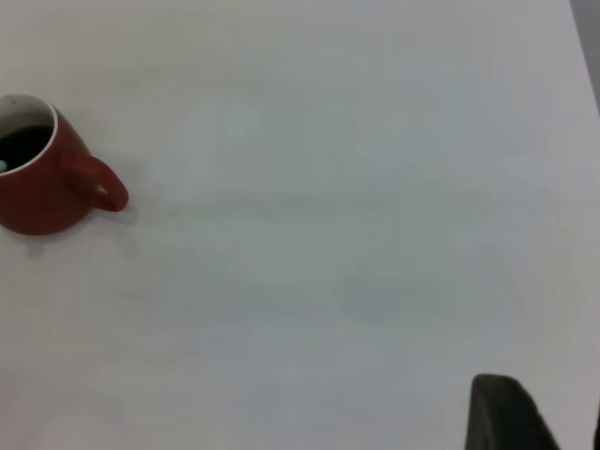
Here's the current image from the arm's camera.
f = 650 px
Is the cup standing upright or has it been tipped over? The cup is standing upright.
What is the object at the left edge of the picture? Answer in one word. Mug
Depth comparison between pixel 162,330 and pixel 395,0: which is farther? pixel 395,0
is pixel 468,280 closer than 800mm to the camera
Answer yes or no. yes
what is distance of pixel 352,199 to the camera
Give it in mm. 564mm
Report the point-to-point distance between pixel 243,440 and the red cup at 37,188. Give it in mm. 249mm
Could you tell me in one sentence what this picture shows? A red mug holding dark contents sits at the left edge of a mostly bare, pale surface, with a dark gripper part showing in the bottom right corner.
